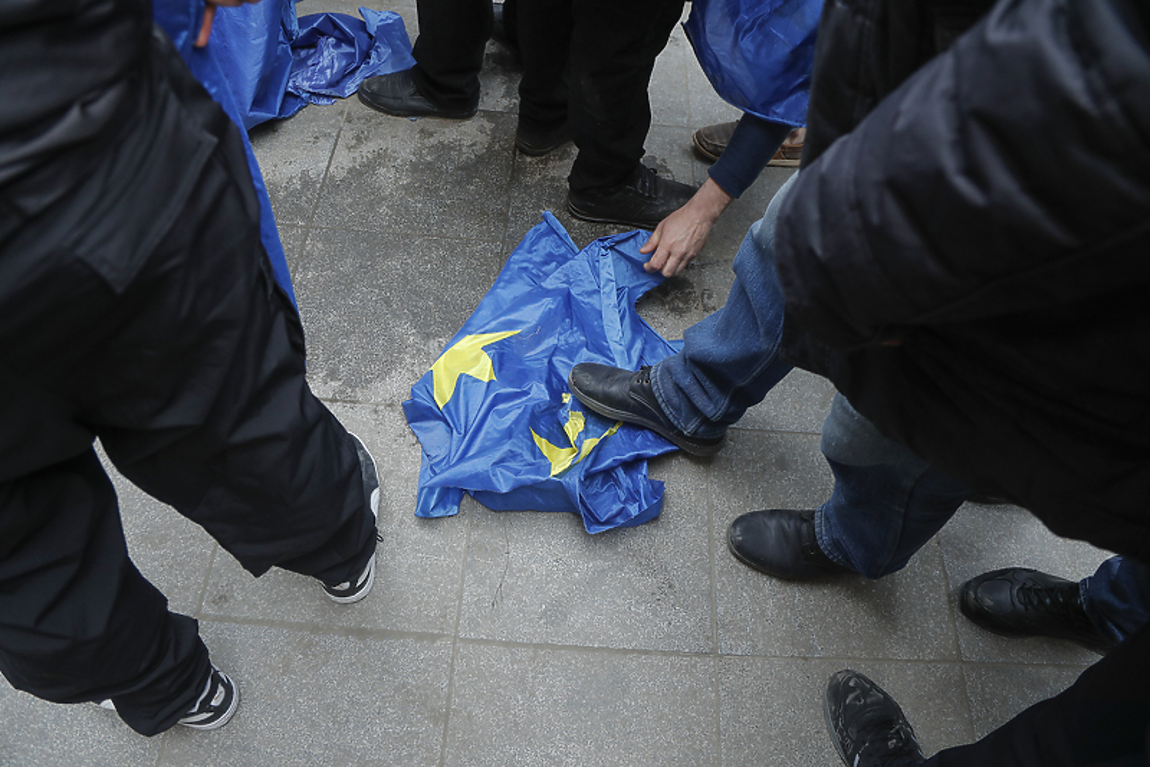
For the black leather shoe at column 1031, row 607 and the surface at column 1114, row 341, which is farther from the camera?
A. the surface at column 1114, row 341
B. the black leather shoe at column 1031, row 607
B.
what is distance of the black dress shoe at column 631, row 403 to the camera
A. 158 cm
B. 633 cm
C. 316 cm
A.
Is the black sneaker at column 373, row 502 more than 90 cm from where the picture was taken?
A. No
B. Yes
B.
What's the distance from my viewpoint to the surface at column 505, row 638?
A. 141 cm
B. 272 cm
A.
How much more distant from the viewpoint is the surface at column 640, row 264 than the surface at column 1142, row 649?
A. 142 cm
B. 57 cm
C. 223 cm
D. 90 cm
D.
